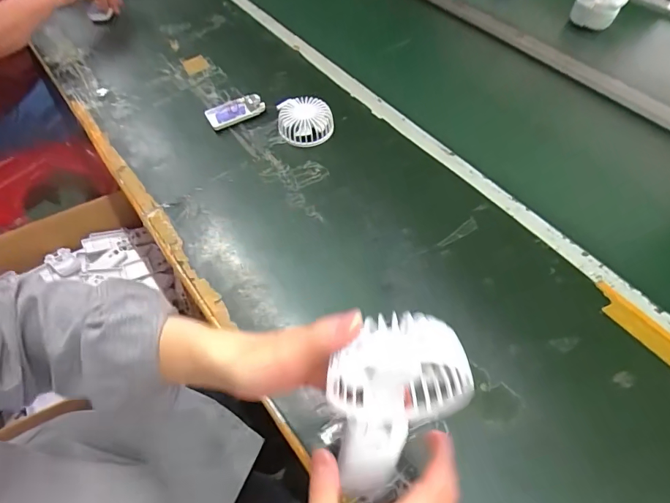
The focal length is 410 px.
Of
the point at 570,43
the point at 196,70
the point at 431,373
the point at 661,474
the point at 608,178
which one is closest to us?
the point at 431,373

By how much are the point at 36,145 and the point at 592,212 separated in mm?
1477

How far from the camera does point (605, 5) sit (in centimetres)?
89.8

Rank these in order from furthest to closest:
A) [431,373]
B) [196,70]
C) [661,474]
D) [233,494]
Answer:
1. [196,70]
2. [233,494]
3. [661,474]
4. [431,373]

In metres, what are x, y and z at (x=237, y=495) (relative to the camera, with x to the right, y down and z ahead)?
(-0.124, 0.310, 0.525)

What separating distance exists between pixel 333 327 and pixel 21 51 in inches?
38.48

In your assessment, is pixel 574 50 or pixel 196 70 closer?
pixel 196 70

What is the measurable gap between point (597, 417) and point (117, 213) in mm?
898

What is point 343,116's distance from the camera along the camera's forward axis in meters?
0.68

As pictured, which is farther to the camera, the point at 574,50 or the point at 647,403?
the point at 574,50

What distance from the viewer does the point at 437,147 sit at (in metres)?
0.65

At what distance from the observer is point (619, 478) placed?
0.41 m

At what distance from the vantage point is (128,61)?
77.1cm

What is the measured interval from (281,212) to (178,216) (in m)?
0.14

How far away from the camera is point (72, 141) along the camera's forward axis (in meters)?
0.98

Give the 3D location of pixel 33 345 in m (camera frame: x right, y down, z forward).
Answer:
(-0.250, 0.078, 0.343)

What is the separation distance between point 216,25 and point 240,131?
28.2 cm

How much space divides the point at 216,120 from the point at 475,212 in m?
0.43

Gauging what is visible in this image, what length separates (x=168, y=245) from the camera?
562mm

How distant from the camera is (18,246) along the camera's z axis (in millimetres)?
893

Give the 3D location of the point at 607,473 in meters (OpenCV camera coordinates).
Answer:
(0.269, 0.219, 0.408)

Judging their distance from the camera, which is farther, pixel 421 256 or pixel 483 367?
pixel 421 256

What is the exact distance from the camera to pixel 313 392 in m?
0.45
